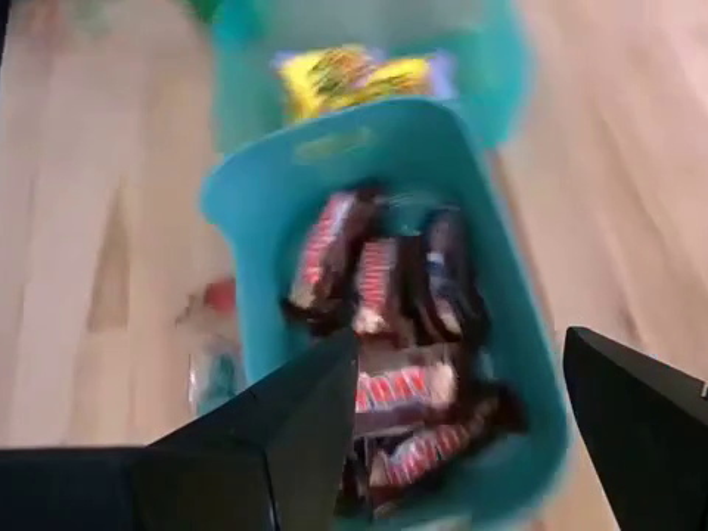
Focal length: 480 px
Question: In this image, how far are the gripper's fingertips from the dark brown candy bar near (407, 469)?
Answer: Straight-line range from the fingertips to the dark brown candy bar near (407, 469): 14.0 cm.

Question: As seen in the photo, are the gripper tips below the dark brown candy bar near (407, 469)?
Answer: No.

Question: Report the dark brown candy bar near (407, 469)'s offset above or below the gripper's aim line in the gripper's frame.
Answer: The up/down offset of the dark brown candy bar near (407, 469) from the tool axis, in gripper coordinates, is 11.3 cm down.

